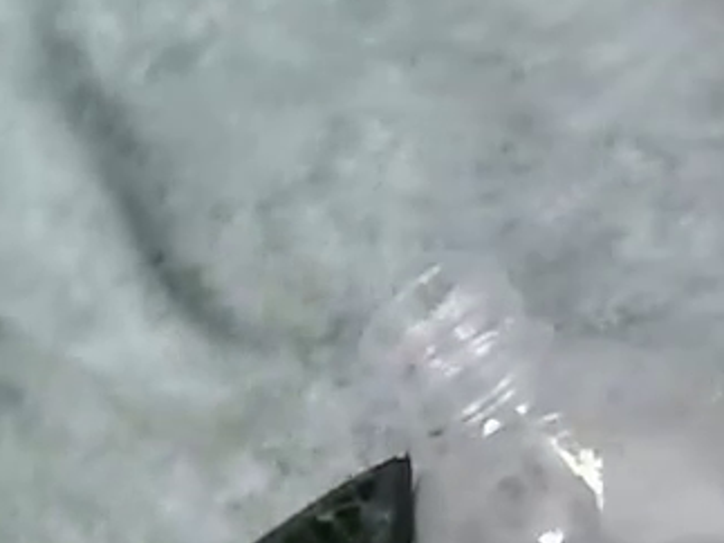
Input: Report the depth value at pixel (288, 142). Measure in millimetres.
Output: 131 millimetres from the camera.
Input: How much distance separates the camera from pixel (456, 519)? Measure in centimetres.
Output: Pixel (456, 519) sits about 13.2 centimetres away.
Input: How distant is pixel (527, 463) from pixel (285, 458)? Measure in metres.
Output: Around 0.034 metres, point to point.
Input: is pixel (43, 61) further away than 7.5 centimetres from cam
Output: Yes
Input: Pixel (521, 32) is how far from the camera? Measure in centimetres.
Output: It's about 12.7 centimetres away.
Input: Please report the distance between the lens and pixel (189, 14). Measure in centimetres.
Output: That's 12.8 centimetres.
